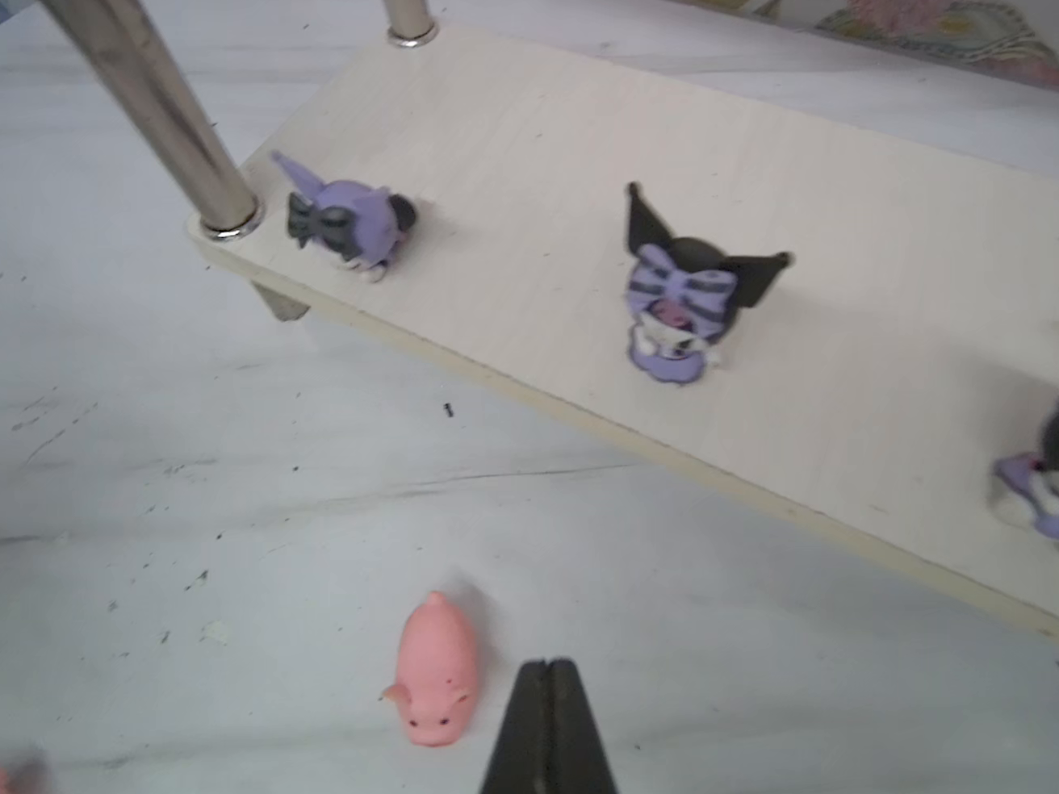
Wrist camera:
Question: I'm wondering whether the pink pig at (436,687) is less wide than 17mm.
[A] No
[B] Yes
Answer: [A]

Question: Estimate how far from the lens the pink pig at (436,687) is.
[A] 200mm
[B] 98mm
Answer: [A]

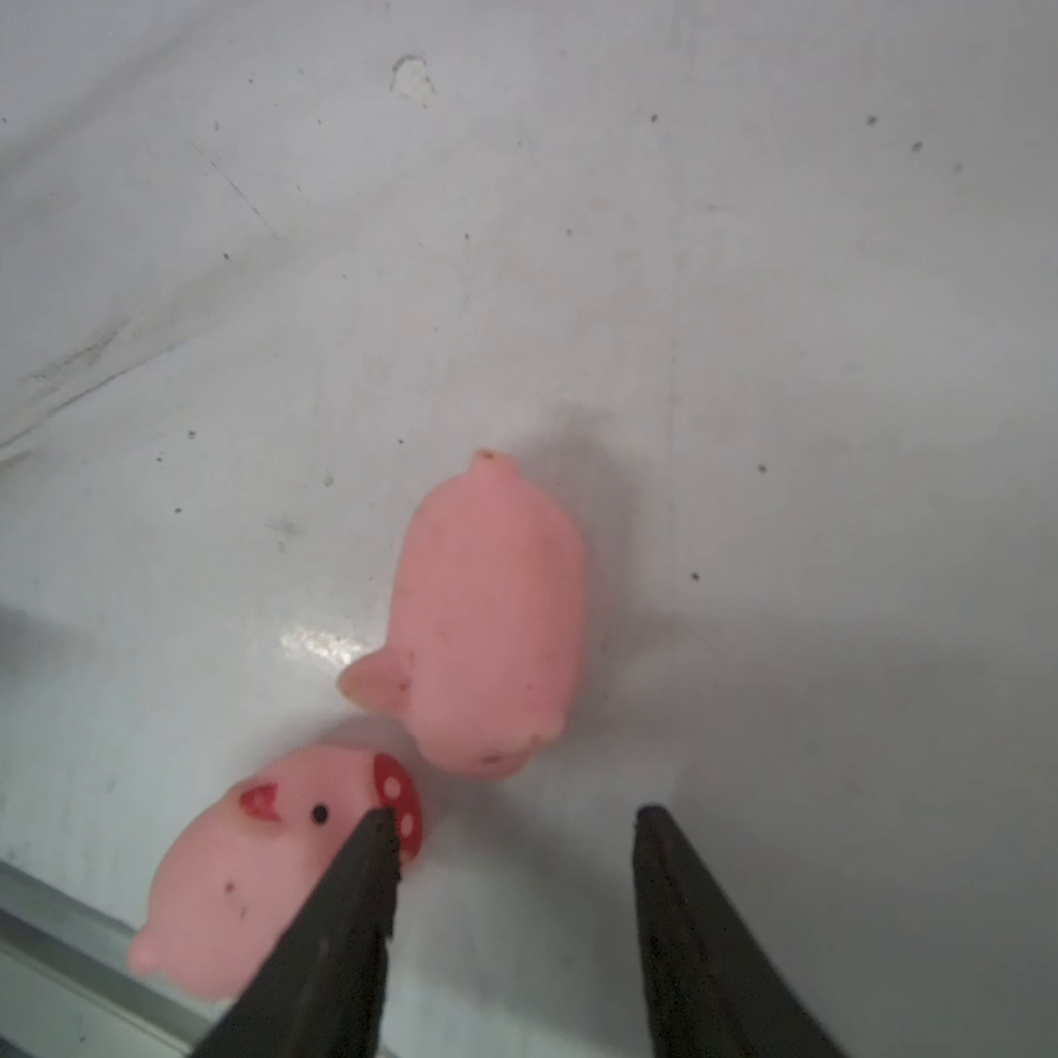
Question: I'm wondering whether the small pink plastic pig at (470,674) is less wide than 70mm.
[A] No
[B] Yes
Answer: [B]

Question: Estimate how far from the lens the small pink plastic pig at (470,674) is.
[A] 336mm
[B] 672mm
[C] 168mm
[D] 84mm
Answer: [D]

